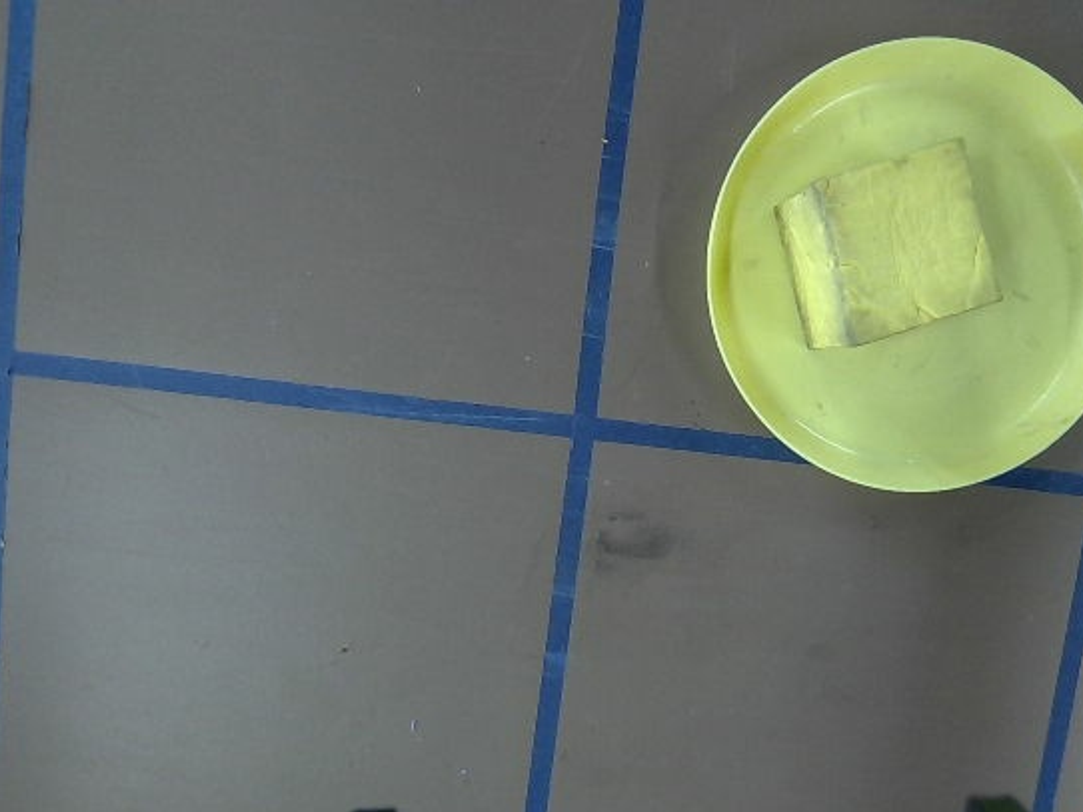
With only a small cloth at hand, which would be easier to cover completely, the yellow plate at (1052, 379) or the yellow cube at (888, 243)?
The yellow cube
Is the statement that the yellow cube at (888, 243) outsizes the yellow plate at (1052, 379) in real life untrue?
Yes
